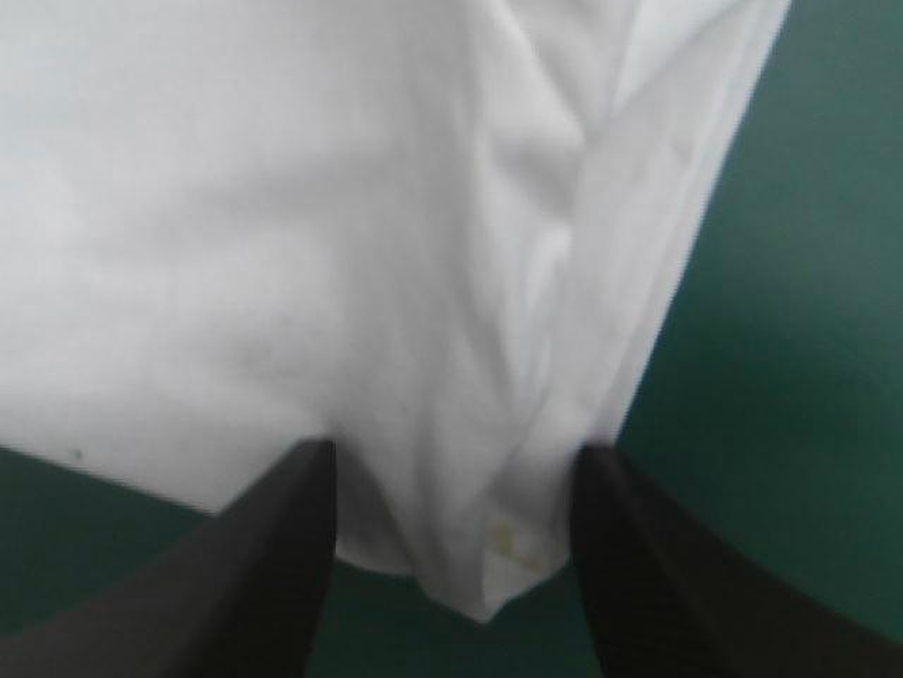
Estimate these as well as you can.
I want to know the distance between the gripper fingertips and the cloth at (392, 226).
1) 2.9 centimetres
2) 1.1 centimetres
3) 4.7 centimetres
4) 1.8 centimetres
Answer:
3) 4.7 centimetres
